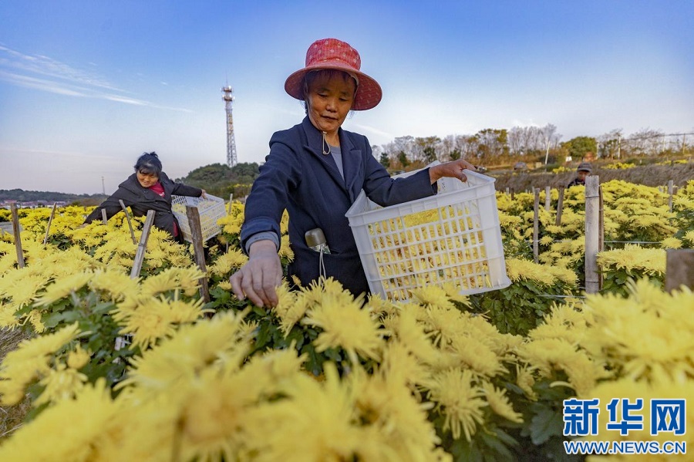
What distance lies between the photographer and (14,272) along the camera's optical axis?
1877 millimetres

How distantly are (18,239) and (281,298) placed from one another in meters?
4.03

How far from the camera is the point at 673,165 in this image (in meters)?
17.2

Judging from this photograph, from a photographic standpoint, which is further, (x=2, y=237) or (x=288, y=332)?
(x=2, y=237)

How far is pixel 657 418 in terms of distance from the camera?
0.55 metres

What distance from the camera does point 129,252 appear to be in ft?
11.6

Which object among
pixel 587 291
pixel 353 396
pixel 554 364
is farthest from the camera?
pixel 587 291

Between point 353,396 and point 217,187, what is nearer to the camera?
point 353,396

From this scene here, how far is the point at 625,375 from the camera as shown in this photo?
0.64 m

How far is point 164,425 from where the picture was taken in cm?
41

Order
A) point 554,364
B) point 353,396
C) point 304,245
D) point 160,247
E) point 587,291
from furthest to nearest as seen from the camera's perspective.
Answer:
point 160,247 → point 587,291 → point 304,245 → point 554,364 → point 353,396

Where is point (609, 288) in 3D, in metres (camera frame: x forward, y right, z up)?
(2.58, 1.99, -0.43)

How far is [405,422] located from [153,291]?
75 centimetres

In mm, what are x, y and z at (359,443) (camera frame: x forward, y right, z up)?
(437, 16, -274)

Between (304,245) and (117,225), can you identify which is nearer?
(304,245)

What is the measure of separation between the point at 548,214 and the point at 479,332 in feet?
23.9

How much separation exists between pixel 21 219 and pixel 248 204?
33.5 ft

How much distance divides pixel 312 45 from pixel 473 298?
1971mm

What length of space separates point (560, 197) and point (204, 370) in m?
6.84

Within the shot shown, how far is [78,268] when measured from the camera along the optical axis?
212 cm

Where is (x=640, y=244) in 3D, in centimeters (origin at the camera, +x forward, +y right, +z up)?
(512, 443, -20)

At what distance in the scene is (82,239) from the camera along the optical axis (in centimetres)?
501

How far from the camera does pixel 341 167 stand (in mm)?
2102
